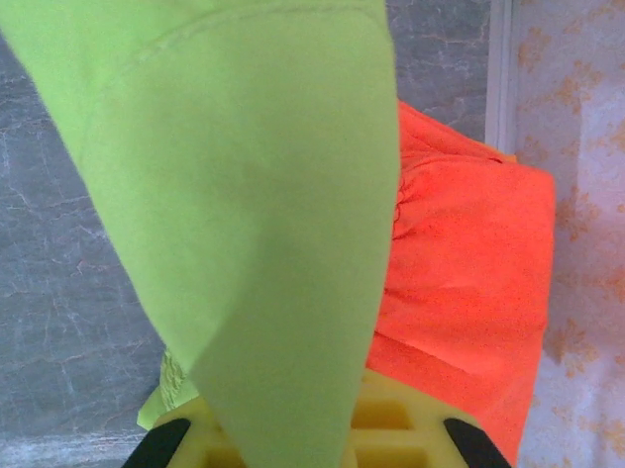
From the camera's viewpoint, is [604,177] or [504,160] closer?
[504,160]

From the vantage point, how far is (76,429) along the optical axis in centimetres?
29.4

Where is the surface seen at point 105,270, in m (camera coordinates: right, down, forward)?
(-0.162, 0.029, 0.302)

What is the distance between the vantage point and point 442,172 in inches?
11.94

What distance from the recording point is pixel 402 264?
288mm

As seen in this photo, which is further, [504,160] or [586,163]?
[586,163]

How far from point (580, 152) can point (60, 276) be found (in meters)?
0.504

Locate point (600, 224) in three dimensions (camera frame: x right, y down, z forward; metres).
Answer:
(0.288, -0.010, 0.381)

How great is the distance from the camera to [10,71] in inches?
11.27

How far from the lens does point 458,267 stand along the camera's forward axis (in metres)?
0.311

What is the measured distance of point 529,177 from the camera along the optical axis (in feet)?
1.147

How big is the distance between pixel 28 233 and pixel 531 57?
0.565 meters

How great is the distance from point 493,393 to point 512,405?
0.104ft

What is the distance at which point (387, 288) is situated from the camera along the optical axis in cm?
28.7

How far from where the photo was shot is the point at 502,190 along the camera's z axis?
0.333 metres

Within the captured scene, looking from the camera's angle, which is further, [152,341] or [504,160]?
[504,160]

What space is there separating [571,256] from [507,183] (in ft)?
0.474

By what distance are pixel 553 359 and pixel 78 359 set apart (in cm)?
46.0

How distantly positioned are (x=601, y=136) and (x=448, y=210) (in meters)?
0.219

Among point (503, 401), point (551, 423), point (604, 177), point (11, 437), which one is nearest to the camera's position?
point (11, 437)

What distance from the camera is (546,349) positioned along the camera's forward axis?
42.6cm

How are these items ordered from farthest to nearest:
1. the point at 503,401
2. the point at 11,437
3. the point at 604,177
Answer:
1. the point at 604,177
2. the point at 503,401
3. the point at 11,437

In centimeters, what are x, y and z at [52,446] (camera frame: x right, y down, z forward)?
(-19.4, 15.8, 28.9)
